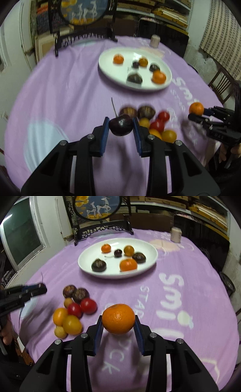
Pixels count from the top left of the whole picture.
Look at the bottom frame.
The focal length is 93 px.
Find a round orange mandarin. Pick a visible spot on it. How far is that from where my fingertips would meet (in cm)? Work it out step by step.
Where the fingertips would meet: pixel (120, 320), depth ~ 12.9 cm
Round orange mandarin: pixel (118, 318), depth ~ 9.8 cm
Forward = object depth - fingertip depth = 9.8 - 12.9 = -3.1 cm
Right of the fingertips ~ -0.2 cm
Down from the fingertips ~ -1.0 cm
Distance = sqrt(forward**2 + right**2 + down**2) = sqrt((-3.1)**2 + (-0.2)**2 + (-1.0)**2) = 3.3 cm
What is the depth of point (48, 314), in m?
0.179
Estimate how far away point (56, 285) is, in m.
0.242
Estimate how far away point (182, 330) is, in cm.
13.1
